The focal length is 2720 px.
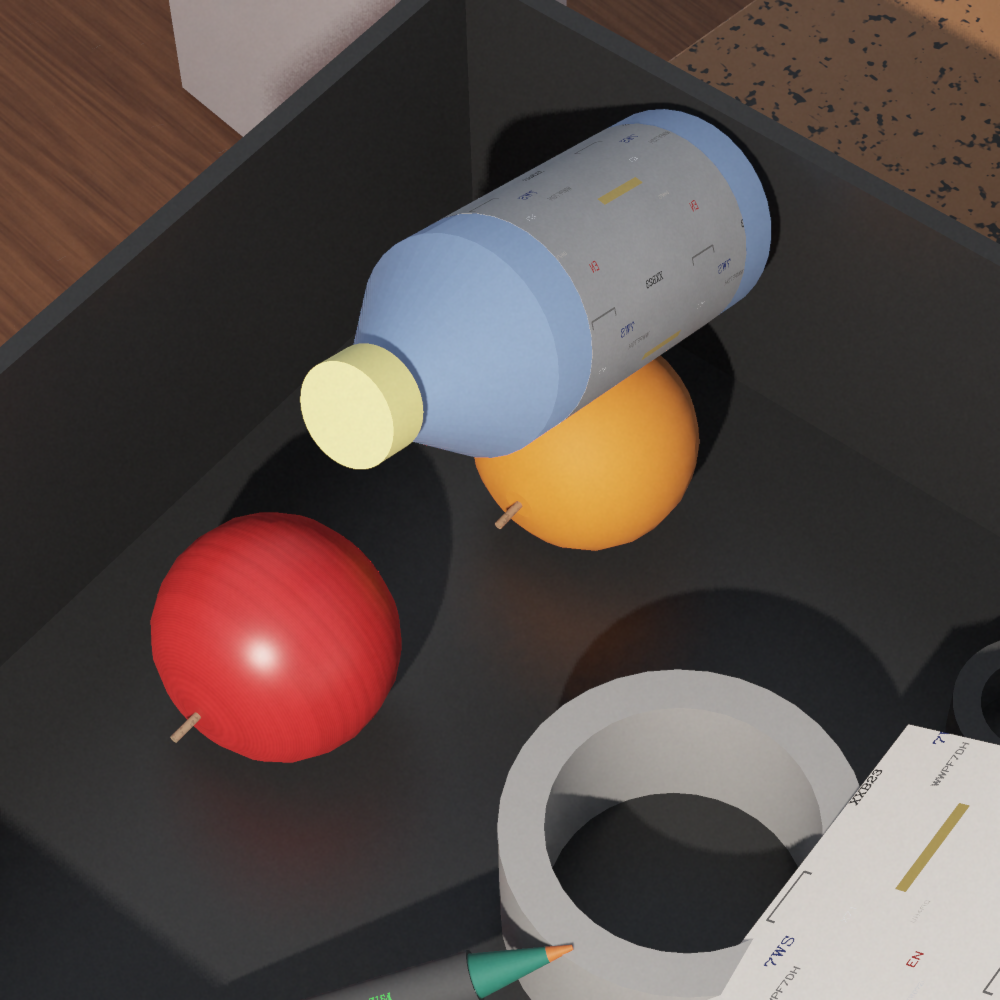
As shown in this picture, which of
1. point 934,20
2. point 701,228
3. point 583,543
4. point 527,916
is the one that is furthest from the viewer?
point 934,20

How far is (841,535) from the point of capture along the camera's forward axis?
2.809 feet

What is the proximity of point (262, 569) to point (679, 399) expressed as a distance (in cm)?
14.2

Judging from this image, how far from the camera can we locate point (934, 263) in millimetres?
785

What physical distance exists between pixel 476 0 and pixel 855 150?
0.573 feet

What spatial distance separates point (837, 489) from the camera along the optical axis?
0.867m

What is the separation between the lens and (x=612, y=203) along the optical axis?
0.753 metres

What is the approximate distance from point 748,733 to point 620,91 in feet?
0.669

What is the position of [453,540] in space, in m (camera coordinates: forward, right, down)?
(0.858, -0.015, 0.013)

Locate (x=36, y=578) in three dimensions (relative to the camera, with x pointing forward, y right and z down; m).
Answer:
(0.823, -0.140, 0.024)

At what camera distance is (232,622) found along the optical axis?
75.9cm

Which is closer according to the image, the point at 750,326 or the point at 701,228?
the point at 701,228

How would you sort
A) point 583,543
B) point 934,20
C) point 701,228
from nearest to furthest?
point 701,228, point 583,543, point 934,20

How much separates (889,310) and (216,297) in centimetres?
20.3

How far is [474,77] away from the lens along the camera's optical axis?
0.876 meters

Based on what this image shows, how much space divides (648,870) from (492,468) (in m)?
0.130

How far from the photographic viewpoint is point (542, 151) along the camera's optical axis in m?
0.879

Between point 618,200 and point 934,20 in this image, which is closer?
point 618,200

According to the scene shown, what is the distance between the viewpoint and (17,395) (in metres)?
0.763

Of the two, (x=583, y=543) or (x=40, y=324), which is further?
(x=583, y=543)

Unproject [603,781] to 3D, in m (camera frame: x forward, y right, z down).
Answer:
(0.785, 0.030, 0.081)

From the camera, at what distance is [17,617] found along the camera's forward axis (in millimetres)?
826

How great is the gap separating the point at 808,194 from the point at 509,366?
137 millimetres
